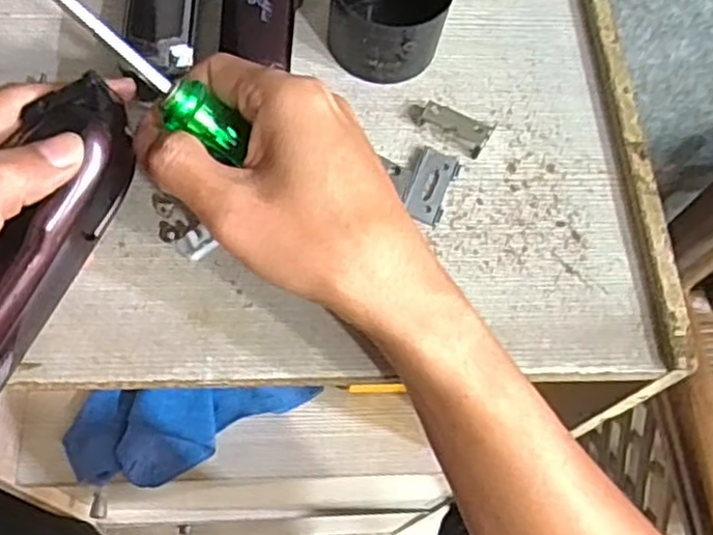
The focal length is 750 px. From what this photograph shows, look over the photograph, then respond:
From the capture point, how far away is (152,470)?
56.2 cm

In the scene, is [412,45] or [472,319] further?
[412,45]

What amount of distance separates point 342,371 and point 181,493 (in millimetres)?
566

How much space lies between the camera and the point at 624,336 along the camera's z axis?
0.35m

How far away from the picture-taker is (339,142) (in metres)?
0.28

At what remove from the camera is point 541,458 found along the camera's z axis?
29.4 cm

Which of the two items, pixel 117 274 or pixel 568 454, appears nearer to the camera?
pixel 568 454

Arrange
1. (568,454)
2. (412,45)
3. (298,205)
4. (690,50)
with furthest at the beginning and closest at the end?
(690,50)
(412,45)
(568,454)
(298,205)

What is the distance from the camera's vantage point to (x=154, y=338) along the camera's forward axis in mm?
333

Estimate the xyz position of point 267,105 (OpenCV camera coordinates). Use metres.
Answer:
(-0.034, -0.062, 0.284)

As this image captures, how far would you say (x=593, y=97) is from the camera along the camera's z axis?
1.340 ft

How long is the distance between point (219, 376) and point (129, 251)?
7.5cm

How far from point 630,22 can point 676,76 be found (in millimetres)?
97

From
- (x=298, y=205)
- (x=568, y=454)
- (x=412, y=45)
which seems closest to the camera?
(x=298, y=205)

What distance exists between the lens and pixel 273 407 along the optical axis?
1.939ft

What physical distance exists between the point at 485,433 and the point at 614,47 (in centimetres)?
23.8

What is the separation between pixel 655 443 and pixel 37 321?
2.592 feet

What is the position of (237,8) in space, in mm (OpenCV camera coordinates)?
(-58, -127, 363)

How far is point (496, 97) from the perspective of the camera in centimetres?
40.4

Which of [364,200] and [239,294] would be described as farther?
[239,294]

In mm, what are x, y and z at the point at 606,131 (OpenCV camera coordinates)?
(131, -71, 399)

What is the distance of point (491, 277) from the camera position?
1.182 feet

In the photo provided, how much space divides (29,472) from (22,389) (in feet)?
0.21
